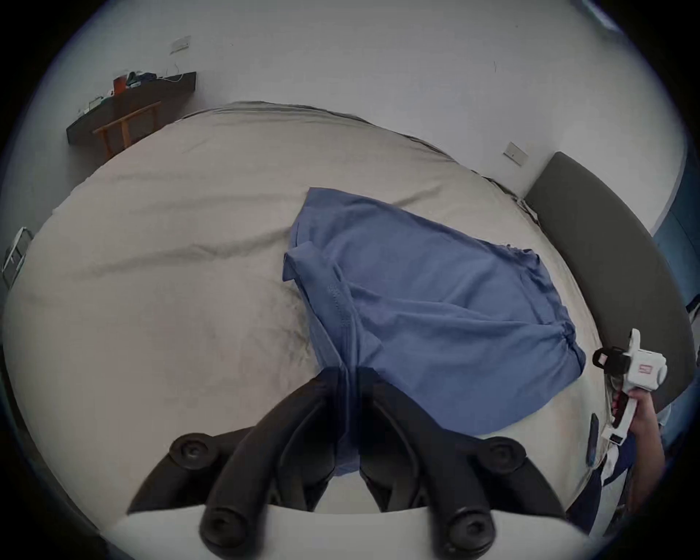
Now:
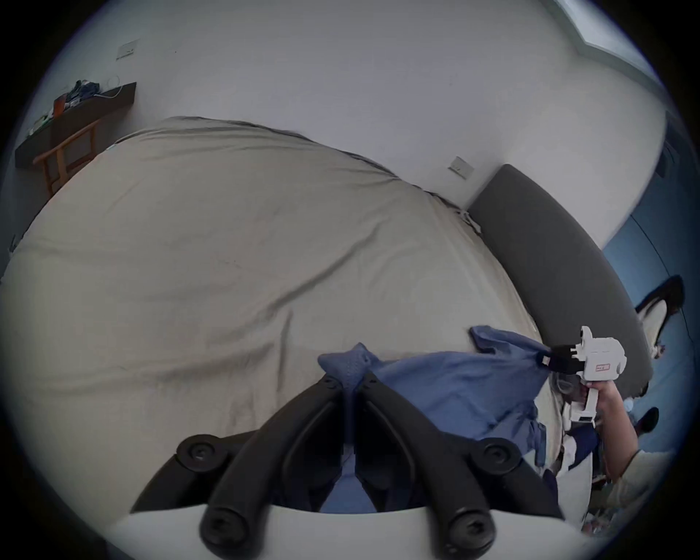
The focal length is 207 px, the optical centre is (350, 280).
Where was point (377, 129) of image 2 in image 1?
[432, 114]
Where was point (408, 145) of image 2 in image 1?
[463, 130]
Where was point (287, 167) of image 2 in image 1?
[352, 137]
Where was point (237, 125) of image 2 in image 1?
[300, 108]
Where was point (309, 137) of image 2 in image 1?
[368, 120]
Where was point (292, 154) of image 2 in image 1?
[355, 130]
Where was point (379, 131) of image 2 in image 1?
[434, 115]
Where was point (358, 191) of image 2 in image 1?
[420, 162]
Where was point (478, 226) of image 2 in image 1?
[535, 214]
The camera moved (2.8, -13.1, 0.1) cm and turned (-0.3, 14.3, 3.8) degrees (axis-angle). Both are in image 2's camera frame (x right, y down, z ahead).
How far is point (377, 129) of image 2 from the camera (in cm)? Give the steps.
Same point in image 1: (432, 114)
Lens distortion: too large to triangulate
Depth by eye ≈ 87.3 cm
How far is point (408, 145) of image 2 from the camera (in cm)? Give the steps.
Same point in image 1: (463, 130)
Lens distortion: too large to triangulate
Depth by eye ≈ 94.8 cm
